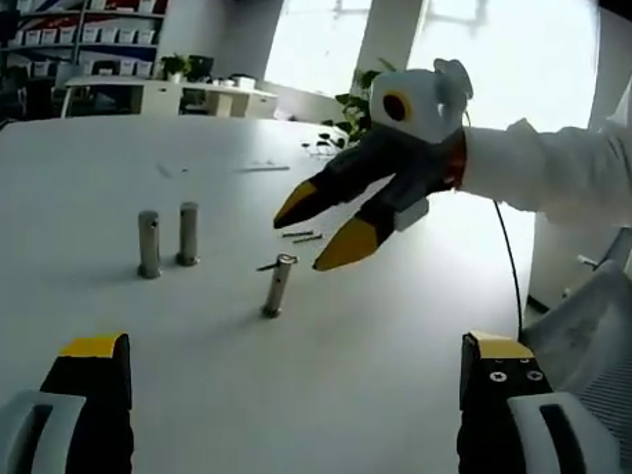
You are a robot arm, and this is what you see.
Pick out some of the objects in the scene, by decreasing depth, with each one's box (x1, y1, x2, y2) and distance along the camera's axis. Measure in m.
- white storage box: [137, 30, 156, 45], 3.997 m
- white storage box: [101, 28, 119, 44], 3.561 m
- white storage box: [81, 26, 99, 43], 3.351 m
- green potted plant: [160, 54, 189, 83], 2.883 m
- green potted plant: [317, 58, 396, 149], 0.887 m
- metal cylinder: [177, 203, 199, 266], 0.291 m
- metal cylinder: [138, 211, 160, 278], 0.238 m
- metal cylinder: [262, 254, 297, 318], 0.235 m

